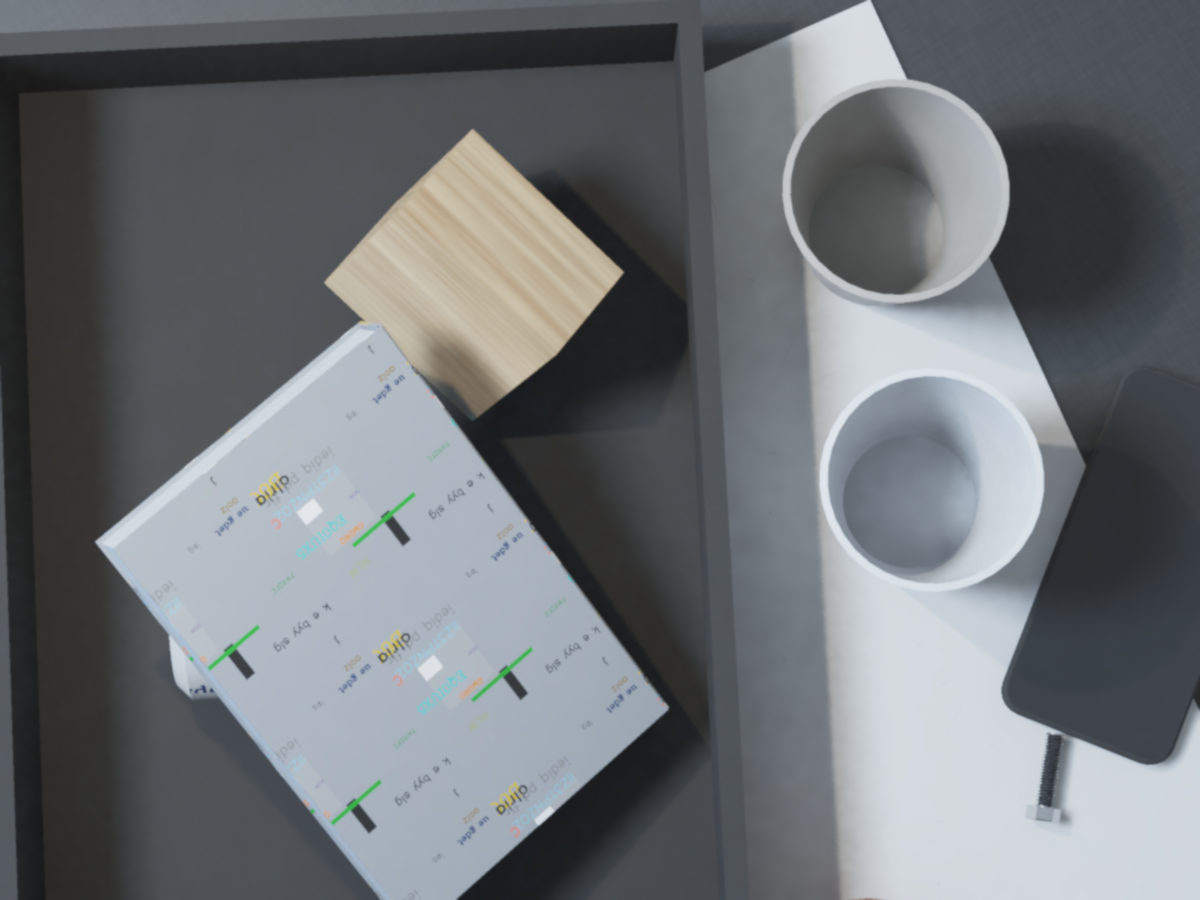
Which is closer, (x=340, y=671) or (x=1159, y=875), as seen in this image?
(x=340, y=671)

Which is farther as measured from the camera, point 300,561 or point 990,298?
point 990,298

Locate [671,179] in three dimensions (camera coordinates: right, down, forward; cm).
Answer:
(3.1, -11.6, 148.5)

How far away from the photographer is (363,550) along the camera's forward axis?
136.6 cm

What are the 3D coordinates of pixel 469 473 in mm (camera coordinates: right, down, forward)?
(-52, 9, 1380)

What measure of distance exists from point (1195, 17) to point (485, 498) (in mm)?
384

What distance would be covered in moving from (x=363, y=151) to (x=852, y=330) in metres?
0.223

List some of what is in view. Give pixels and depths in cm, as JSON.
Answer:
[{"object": "book", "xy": [385, 621], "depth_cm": 137.2}, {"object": "phone", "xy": [1122, 583], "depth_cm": 146.2}]

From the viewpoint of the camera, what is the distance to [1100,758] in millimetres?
1462

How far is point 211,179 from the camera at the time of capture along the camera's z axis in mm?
1484

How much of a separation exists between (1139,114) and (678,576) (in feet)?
0.925

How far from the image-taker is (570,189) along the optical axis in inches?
58.44

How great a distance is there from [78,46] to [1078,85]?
1.399ft

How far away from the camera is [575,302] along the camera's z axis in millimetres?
1397

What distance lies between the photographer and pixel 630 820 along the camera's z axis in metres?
1.456

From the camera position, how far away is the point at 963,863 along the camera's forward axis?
1.457 m

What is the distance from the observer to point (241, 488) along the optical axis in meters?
1.345
